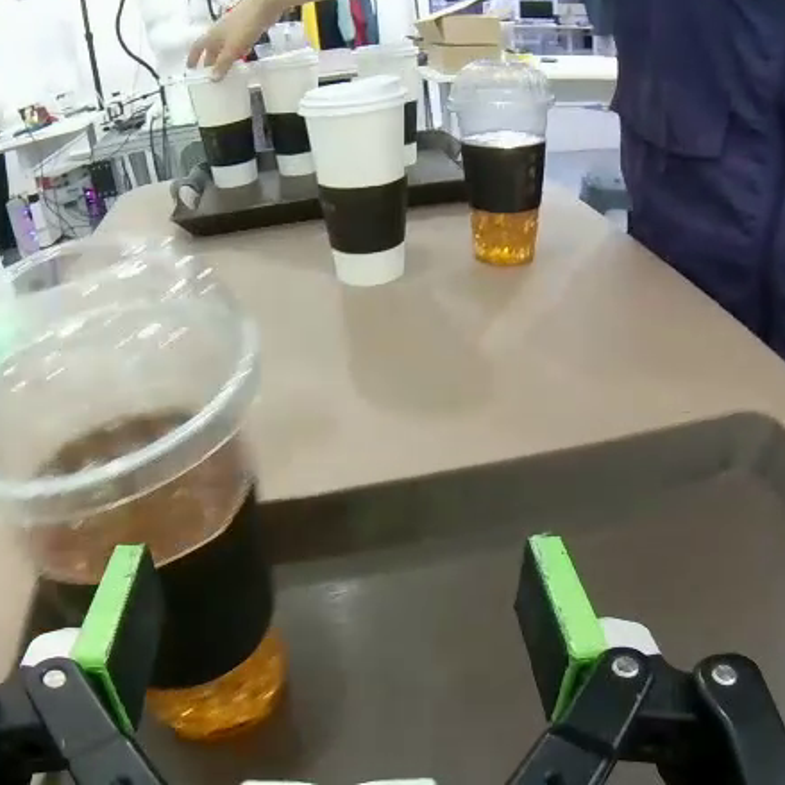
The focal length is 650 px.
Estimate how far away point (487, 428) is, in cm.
37.4
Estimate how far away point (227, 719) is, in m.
0.210
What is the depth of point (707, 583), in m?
0.254
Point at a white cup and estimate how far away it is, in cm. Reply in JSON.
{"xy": [356, 115], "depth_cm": 46.5}
